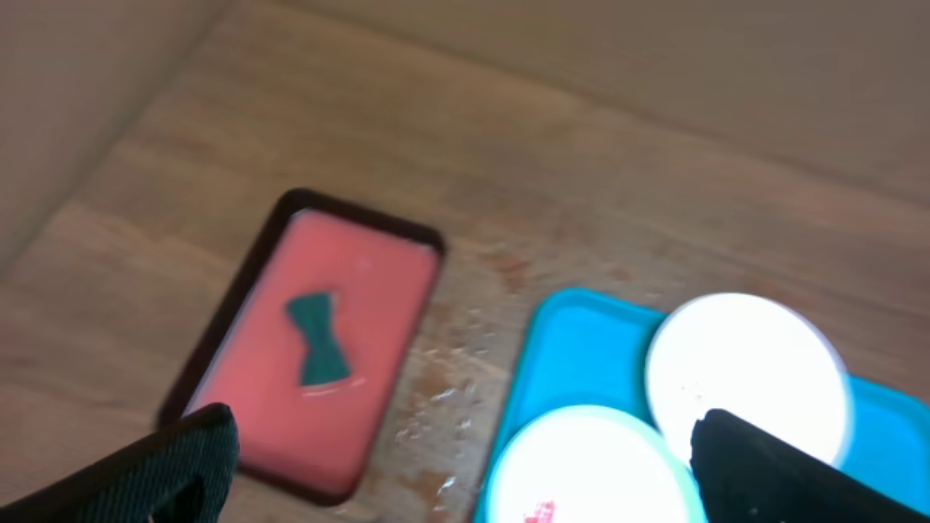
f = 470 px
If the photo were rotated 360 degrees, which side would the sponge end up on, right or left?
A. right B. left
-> B
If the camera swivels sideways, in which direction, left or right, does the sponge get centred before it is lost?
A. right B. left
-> B
